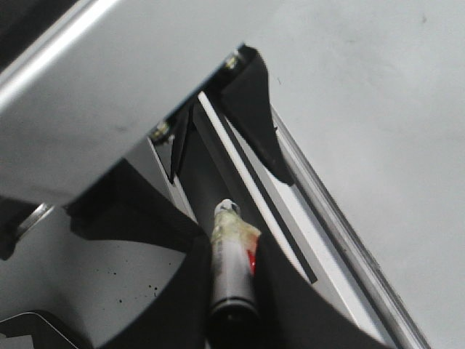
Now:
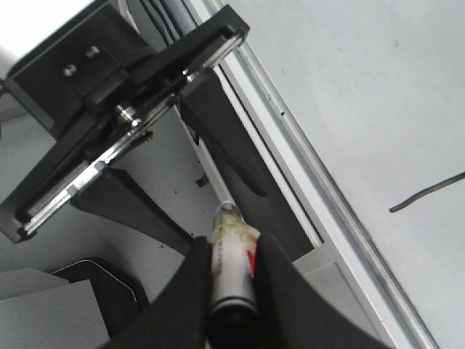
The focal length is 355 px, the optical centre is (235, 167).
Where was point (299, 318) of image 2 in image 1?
on the gripper
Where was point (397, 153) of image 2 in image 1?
[419, 153]
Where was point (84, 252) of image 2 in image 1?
[29, 304]
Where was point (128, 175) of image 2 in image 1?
moved
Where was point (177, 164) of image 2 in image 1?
hidden
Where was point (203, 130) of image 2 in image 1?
moved
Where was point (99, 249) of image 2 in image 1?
[47, 301]
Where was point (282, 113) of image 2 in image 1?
[275, 128]
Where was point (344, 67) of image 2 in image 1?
[355, 61]
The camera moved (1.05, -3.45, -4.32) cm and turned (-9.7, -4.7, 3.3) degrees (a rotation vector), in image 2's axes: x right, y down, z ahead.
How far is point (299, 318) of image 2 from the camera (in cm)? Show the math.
In image 1: it moves with the camera, so can't triangulate
Depth by eye ≈ 6.8 cm
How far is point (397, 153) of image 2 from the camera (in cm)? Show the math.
In image 1: (419, 153)
Lens distortion: small
With the camera's turn undone = (419, 153) rotated by (9.7, 4.7, -3.3) degrees = (460, 77)
Shift in y = 77 - 153 = -76 px
Pixels from centre = 77 - 167 = -90 px
Depth = (focal length · move down - pixels from centre · move ahead) / shift = (355 · (-3.45) - (-90) · (-4.32)) / (-76) = (-1224.75 - 388.8) / (-76) = -1613.55 / (-76) = 21.2 cm
